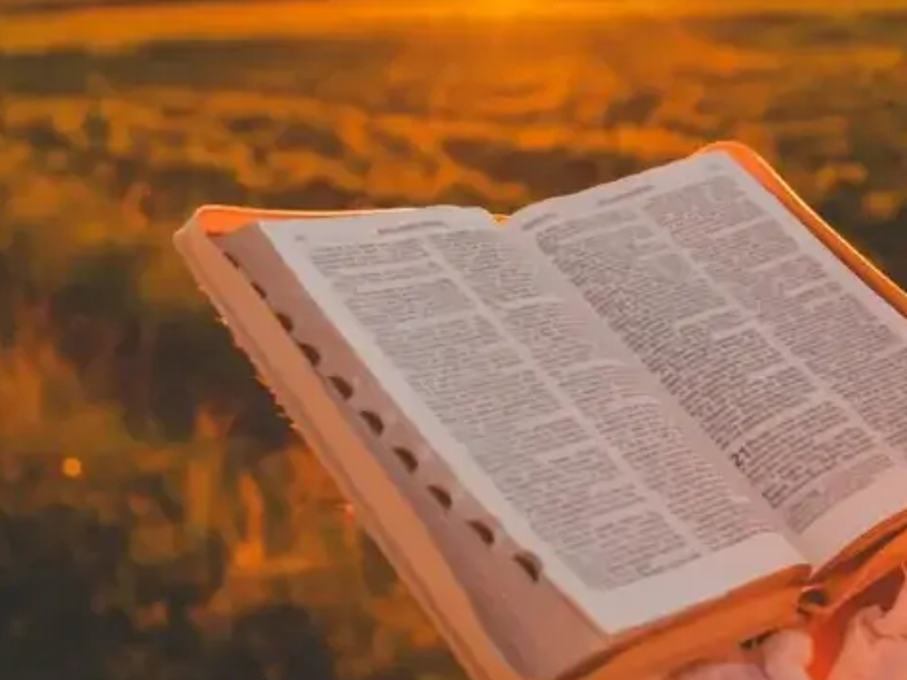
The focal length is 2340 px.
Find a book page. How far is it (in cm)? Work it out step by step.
Location: (535, 411)
Opposite edges: (295, 220), (726, 591)
Size in the image = sqrt((726 - 295)**2 + (591 - 220)**2) = 569 px
Actual size ~ 16.0 cm
Depth = focal length * actual size / size in the image = 2340 * 16.0 / 569 = 65.8 cm
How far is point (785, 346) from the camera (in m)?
0.721
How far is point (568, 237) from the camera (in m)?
0.741
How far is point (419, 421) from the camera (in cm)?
63.6
